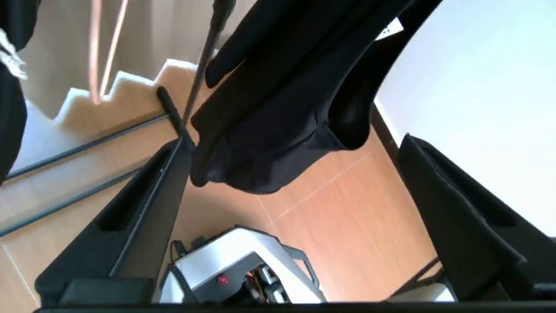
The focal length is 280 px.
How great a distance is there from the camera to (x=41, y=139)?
1.008 m

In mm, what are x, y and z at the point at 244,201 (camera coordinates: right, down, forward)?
(-133, 198, 1252)

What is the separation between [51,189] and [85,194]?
0.104 metres

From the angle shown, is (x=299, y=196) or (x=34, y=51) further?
(x=299, y=196)

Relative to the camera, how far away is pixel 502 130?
1100 millimetres

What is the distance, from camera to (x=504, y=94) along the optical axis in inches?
41.10

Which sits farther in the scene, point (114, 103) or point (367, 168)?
point (367, 168)

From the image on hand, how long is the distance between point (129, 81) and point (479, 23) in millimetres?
1355

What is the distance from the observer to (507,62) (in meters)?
0.995

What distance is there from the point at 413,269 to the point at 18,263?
5.566ft

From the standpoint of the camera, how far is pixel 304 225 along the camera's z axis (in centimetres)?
133.2

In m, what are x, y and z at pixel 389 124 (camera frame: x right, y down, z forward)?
(0.617, -0.168, 1.524)

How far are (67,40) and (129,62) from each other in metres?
0.300

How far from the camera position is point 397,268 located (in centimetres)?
147.6

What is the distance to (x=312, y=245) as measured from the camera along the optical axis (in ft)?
4.341

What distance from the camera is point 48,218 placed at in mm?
964

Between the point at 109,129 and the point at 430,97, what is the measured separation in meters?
1.364

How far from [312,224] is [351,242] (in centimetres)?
23.4

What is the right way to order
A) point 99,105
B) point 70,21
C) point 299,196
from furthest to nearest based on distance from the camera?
point 299,196 → point 99,105 → point 70,21

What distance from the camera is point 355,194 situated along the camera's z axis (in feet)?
4.870

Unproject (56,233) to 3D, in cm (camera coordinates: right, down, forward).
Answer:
(-74.5, 26.4, 96.3)

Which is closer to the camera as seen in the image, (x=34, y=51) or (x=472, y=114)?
(x=34, y=51)

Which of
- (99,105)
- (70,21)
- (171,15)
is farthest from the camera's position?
(99,105)
